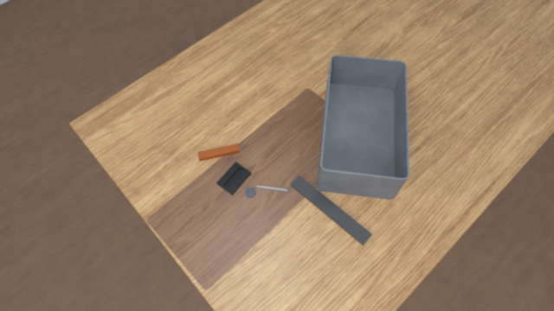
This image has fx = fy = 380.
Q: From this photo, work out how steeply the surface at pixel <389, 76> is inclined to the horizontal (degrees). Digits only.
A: 90
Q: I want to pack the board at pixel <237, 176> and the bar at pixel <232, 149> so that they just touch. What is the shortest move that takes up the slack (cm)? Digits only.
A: 2.5
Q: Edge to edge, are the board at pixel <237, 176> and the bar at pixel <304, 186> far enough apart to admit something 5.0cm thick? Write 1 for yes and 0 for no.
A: 1
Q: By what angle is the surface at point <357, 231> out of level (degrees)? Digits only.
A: 1
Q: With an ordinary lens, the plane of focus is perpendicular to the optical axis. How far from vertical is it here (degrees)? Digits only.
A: 62
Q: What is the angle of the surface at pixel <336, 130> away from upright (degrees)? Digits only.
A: 90
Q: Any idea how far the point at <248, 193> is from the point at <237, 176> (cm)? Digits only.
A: 4.7
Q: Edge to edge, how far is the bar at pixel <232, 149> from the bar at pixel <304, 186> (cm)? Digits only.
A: 14.2
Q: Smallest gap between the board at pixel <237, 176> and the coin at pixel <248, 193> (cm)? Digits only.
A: 1.5
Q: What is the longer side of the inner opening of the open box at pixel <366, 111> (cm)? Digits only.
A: 29.5
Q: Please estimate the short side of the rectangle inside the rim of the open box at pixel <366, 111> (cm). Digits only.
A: 16.4
